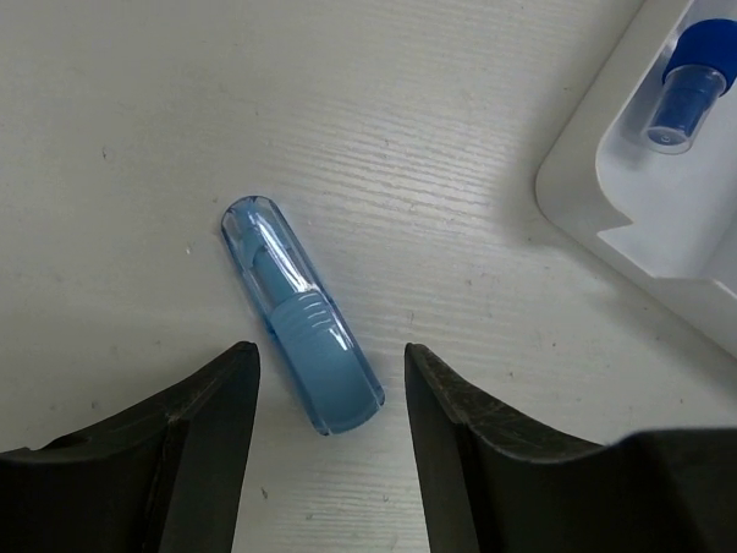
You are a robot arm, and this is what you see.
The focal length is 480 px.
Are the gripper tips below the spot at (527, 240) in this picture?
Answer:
Yes.
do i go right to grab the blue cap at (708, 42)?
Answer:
Yes.
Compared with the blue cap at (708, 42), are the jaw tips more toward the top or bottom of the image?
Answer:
The jaw tips are closer to the bottom edge than the blue cap at (708, 42).
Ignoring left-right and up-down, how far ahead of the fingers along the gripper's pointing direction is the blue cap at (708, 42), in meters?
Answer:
About 0.088 m along the axis.
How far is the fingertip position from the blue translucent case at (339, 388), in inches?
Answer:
0.6 in from the fingertips.
